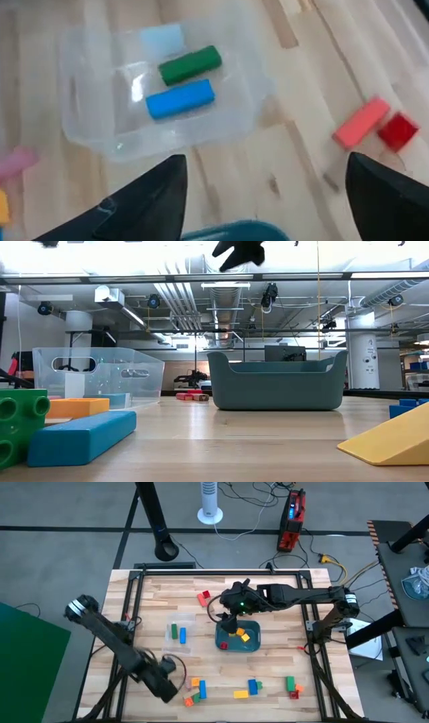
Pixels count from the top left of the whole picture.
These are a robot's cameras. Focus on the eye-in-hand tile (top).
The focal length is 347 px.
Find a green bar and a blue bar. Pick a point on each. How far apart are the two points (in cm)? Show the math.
Green bar: at (190, 64), depth ~ 41.5 cm
Blue bar: at (180, 98), depth ~ 39.6 cm
Offset across the image ~ 4.3 cm
Depth offset = 41.5 - 39.6 = 1.9 cm
Total distance = sqrt(offset across the image**2 + depth offset**2) = sqrt(4.3**2 + 1.9**2) = 4.7 cm
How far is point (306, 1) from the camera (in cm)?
48.7
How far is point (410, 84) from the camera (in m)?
0.429
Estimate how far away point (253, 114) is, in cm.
40.9
